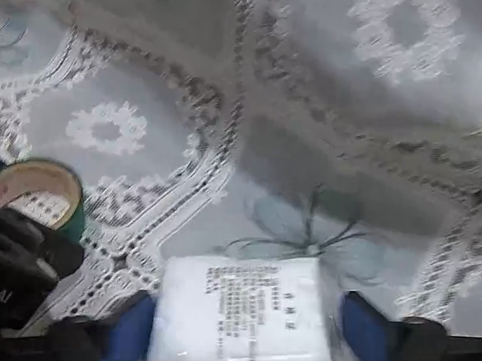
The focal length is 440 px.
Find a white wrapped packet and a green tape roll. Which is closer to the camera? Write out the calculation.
White wrapped packet: pixel (243, 325), depth ≈ 11.9 cm
Green tape roll: pixel (39, 195), depth ≈ 14.8 cm
Compare the depths: 11.9 < 14.8
Closer to the camera: white wrapped packet
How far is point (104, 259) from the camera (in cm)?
15.2
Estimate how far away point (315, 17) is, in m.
0.143
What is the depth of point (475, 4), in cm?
12.7
